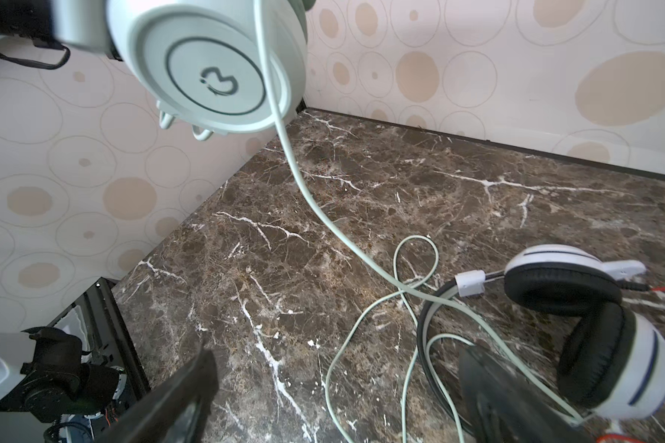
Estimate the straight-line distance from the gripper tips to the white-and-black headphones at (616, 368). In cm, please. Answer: 26.4
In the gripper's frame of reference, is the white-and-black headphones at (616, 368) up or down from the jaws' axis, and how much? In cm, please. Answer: down by 11.0
